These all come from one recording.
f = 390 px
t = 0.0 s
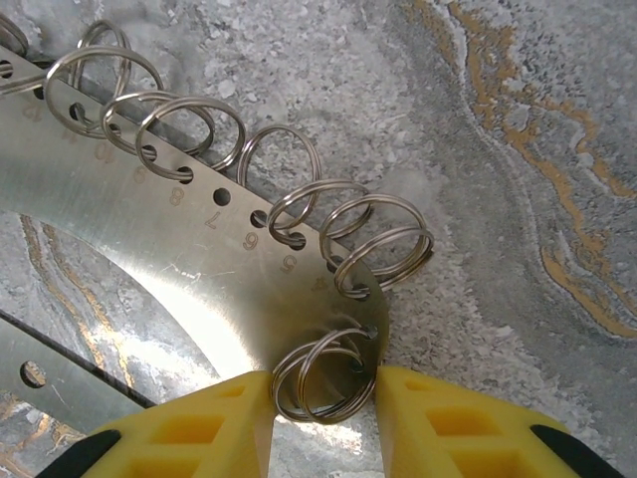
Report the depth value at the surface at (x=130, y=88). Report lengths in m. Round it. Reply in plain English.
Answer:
Along the camera's viewing axis, the surface at (x=130, y=88) is 0.09m out.
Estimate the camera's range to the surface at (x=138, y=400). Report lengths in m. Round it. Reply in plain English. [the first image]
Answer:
The z-distance from the camera to the surface at (x=138, y=400) is 0.10m.
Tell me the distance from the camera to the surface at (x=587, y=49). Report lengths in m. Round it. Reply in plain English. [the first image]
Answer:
The surface at (x=587, y=49) sits 0.08m from the camera.
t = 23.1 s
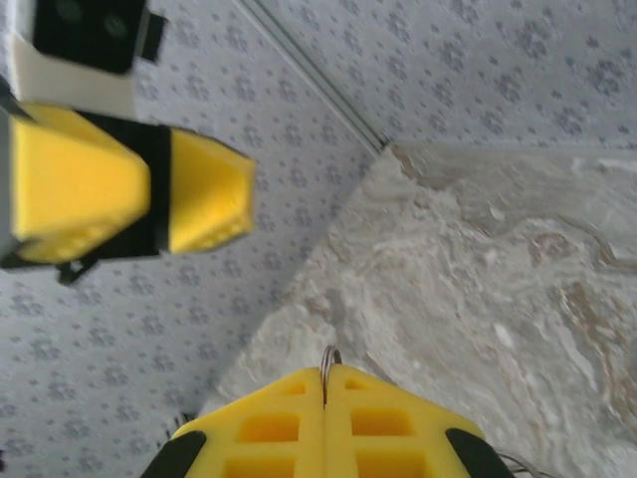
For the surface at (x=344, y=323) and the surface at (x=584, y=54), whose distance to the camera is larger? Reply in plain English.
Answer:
Comparing the surface at (x=584, y=54) and the surface at (x=344, y=323), the more distant object is the surface at (x=344, y=323).
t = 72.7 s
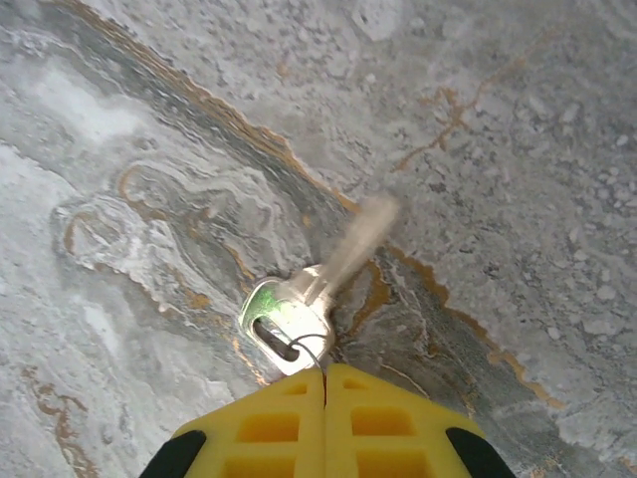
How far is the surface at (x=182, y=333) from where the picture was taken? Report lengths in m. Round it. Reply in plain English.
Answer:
The surface at (x=182, y=333) appears at a camera distance of 0.11m.
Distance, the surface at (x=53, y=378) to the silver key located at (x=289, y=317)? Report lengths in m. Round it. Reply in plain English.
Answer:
A straight line from the surface at (x=53, y=378) to the silver key located at (x=289, y=317) would be 0.09m long.
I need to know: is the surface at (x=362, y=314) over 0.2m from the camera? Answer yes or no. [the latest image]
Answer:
no
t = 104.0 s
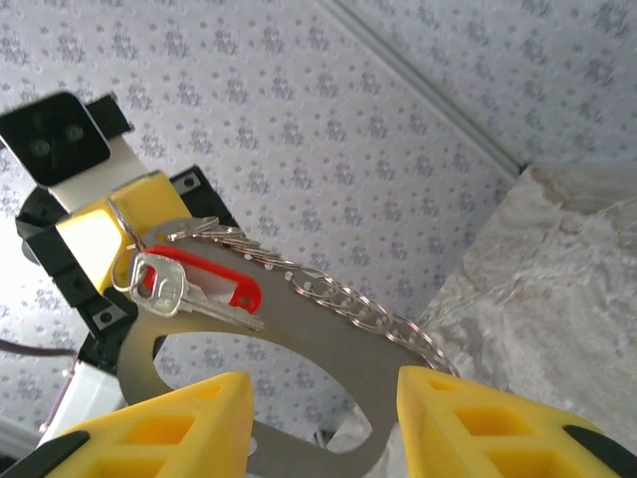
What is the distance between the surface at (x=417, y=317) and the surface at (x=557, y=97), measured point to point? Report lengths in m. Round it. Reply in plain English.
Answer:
Measured point to point, the surface at (x=417, y=317) and the surface at (x=557, y=97) are 0.51m apart.
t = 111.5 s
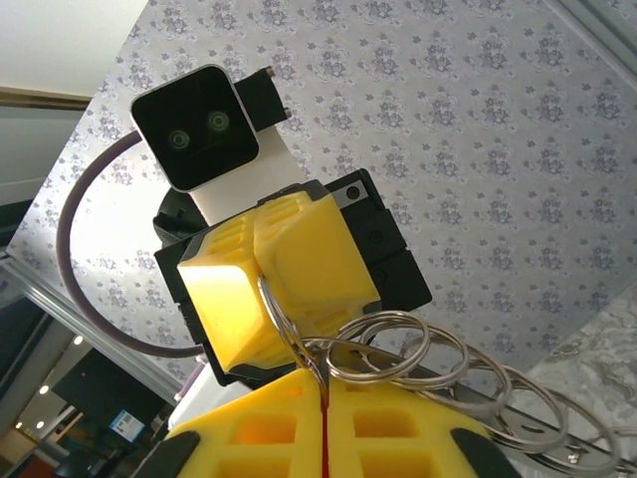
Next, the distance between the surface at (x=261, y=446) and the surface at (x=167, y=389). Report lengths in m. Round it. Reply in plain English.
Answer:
In the real scene, the surface at (x=261, y=446) and the surface at (x=167, y=389) are separated by 0.90m, point to point.
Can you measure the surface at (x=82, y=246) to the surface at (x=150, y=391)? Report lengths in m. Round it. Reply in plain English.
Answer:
The surface at (x=82, y=246) and the surface at (x=150, y=391) are 0.40m apart.
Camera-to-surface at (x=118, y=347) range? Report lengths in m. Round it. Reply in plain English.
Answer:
The range from the camera to the surface at (x=118, y=347) is 0.85m.
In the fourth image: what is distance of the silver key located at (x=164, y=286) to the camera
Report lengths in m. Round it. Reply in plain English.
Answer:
The silver key located at (x=164, y=286) lies at roughly 0.14m from the camera.
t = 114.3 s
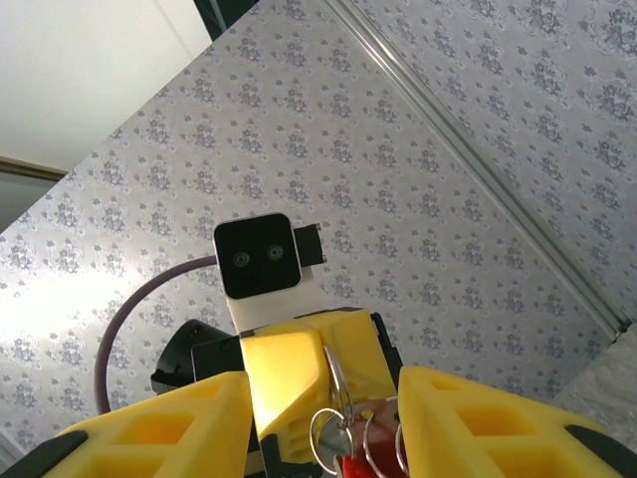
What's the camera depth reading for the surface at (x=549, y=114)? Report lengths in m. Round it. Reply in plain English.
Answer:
The depth at the surface at (x=549, y=114) is 0.53m.
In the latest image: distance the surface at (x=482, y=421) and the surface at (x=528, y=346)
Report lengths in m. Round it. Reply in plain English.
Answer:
The surface at (x=482, y=421) and the surface at (x=528, y=346) are 0.83m apart.
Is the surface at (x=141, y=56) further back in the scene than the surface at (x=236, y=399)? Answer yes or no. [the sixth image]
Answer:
yes
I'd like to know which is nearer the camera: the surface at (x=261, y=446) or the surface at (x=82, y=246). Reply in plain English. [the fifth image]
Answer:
In the depth comparison of the surface at (x=261, y=446) and the surface at (x=82, y=246), the closer one is the surface at (x=261, y=446).
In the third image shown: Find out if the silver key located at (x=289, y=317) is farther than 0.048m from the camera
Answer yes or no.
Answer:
yes
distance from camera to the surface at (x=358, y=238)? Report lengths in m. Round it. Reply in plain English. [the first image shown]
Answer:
Relative to the camera, the surface at (x=358, y=238) sits at a depth of 0.09m.
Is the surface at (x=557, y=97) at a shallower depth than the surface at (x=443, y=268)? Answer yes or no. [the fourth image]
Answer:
yes
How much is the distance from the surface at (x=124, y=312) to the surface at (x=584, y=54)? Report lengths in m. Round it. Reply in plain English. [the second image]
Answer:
The surface at (x=584, y=54) lies at a distance from the surface at (x=124, y=312) of about 0.78m.
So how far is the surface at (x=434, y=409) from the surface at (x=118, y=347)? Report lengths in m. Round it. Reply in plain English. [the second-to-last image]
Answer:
A straight line from the surface at (x=434, y=409) to the surface at (x=118, y=347) would be 0.93m long.
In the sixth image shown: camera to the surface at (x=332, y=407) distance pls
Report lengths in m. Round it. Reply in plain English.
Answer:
From the lens, the surface at (x=332, y=407) is about 0.12m away.
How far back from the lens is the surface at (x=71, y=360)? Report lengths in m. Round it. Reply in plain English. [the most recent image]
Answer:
Seen from the camera, the surface at (x=71, y=360) lies at a depth of 0.73m.
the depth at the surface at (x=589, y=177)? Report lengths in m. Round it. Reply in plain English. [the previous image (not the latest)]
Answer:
The surface at (x=589, y=177) is at a depth of 0.66m.
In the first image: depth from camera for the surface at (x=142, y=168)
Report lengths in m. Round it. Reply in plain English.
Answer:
The depth at the surface at (x=142, y=168) is 0.09m.
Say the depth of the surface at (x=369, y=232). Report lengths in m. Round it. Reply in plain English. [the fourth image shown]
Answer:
In camera coordinates, the surface at (x=369, y=232) has a depth of 0.82m.
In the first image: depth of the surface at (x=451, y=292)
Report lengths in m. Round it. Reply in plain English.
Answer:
The surface at (x=451, y=292) lies at roughly 0.09m from the camera.
